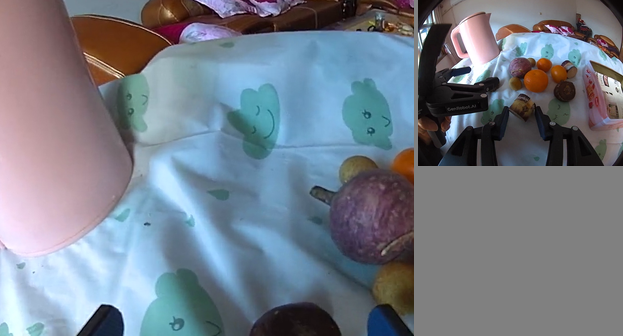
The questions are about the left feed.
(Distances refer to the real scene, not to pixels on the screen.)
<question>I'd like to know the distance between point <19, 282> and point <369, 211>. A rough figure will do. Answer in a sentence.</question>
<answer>The estimated distance from point <369, 211> to point <19, 282> is 0.23m.</answer>
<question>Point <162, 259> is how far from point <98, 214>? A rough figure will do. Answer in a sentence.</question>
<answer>The vector from point <98, 214> to point <162, 259> has a length of 0.07m.</answer>
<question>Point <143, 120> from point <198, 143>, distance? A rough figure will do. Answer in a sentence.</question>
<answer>As the crow flies, point <143, 120> to point <198, 143> is 0.07m.</answer>
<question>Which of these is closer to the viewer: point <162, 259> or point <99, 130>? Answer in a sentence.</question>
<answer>Between point <162, 259> and point <99, 130>, the lens is nearest to point <162, 259>.</answer>
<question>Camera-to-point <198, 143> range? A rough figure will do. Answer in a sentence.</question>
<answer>Along the camera's viewing axis, point <198, 143> is 0.23m out.</answer>
